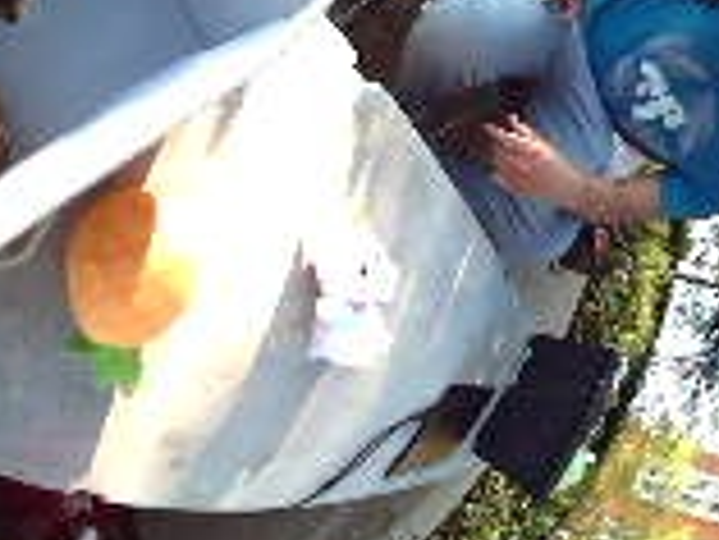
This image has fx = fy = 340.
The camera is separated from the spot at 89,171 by 3.1 inches.
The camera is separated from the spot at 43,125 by 5.8 inches.
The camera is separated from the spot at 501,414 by 43.9 inches.
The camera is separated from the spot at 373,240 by 14.9 inches.
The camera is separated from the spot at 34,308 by 7.8 inches.
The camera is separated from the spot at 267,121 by 10.9 inches.
